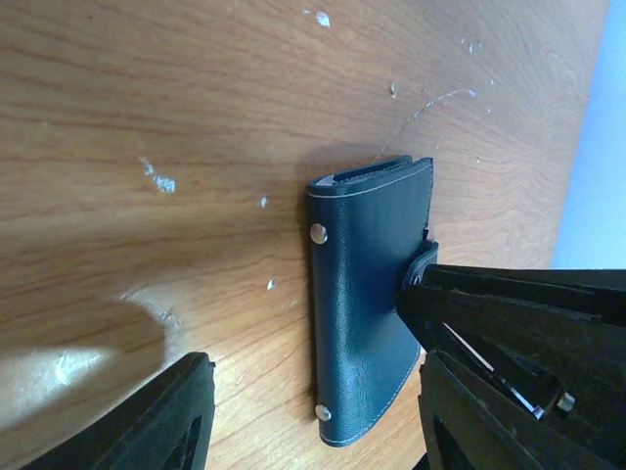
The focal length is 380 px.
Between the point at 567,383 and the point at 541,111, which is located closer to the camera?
the point at 567,383

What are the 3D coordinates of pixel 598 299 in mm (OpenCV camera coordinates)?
(89, 19, 116)

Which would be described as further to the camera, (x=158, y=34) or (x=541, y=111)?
(x=541, y=111)

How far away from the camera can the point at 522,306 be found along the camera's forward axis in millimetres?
116

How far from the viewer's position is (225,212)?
10.5 centimetres

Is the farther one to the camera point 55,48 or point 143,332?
point 143,332

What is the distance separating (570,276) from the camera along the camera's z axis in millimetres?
127

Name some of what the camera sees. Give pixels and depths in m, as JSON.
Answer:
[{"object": "card holder", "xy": [363, 284], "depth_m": 0.137}]

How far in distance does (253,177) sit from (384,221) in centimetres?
5.4

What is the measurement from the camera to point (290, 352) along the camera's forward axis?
14.0cm

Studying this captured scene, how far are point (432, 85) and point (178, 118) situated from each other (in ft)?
0.45

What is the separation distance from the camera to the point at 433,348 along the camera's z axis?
14.9 cm

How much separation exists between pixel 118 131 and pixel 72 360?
5.0 cm

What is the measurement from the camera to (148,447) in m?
0.07

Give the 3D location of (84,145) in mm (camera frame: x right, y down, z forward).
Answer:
(-45, -18, 76)

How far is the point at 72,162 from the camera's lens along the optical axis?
0.245 ft

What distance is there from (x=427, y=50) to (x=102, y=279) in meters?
0.16

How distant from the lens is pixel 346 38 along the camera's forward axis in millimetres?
129
